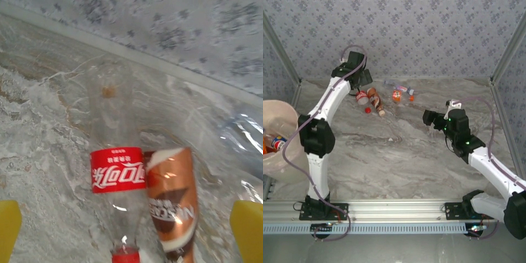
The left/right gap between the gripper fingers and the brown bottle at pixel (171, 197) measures 49 millimetres right.
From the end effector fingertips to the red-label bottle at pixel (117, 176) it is 128 millimetres.
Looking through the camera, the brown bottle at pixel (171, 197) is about 225 millimetres away.
